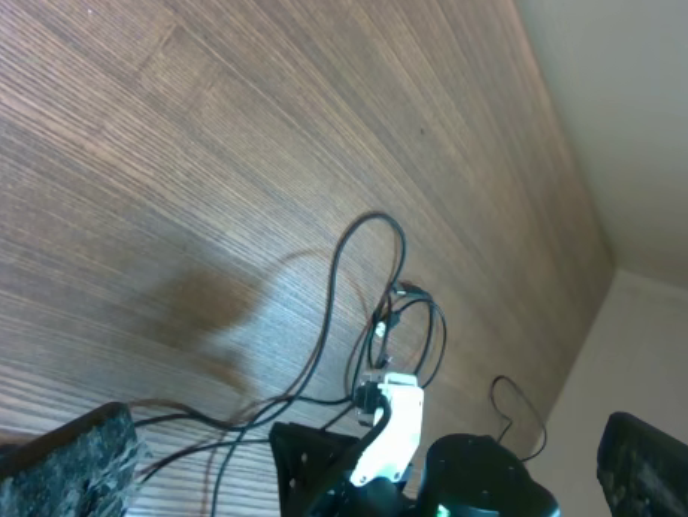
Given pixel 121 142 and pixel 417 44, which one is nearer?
pixel 121 142

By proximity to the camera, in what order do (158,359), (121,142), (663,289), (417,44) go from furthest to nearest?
(663,289) → (417,44) → (158,359) → (121,142)

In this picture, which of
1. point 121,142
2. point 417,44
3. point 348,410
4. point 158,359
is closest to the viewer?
point 121,142

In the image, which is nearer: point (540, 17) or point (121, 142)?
point (121, 142)

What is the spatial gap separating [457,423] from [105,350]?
511 mm

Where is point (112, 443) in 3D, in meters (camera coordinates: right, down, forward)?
(-0.042, 0.033, 0.090)

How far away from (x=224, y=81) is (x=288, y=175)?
3.28 inches

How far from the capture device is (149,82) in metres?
0.296

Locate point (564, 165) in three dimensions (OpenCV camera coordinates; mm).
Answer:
(321, -135, 683)

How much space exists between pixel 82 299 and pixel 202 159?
11.5cm

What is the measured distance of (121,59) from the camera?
0.928 feet

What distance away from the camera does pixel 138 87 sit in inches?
11.52

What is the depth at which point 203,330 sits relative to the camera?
0.368m

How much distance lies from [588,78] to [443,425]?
1.571 feet

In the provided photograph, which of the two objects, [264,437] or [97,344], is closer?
[97,344]

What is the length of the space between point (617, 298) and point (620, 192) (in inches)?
13.45

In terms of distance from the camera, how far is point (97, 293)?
1.018 feet

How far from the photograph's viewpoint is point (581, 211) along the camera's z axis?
0.769m

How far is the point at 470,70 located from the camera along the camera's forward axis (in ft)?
1.595

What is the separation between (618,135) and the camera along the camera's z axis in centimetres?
61.5

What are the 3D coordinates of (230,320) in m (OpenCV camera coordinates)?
(-0.087, 0.048, 0.380)

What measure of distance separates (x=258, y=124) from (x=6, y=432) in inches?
9.80

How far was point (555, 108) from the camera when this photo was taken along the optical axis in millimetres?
622
